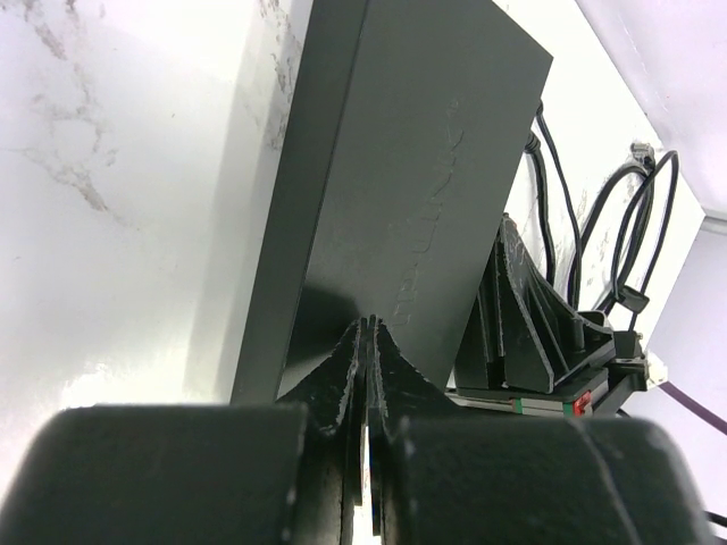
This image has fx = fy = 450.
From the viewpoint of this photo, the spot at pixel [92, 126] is 0.103 m away.
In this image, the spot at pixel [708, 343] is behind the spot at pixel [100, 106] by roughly 0.557 m.
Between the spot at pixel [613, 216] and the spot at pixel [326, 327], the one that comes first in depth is the spot at pixel [326, 327].
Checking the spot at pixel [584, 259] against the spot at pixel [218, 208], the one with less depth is the spot at pixel [218, 208].
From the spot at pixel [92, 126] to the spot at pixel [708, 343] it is 0.810 m.
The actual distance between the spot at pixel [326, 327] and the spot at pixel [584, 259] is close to 0.282 m.
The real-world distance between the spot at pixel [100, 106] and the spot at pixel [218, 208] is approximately 0.039 m.
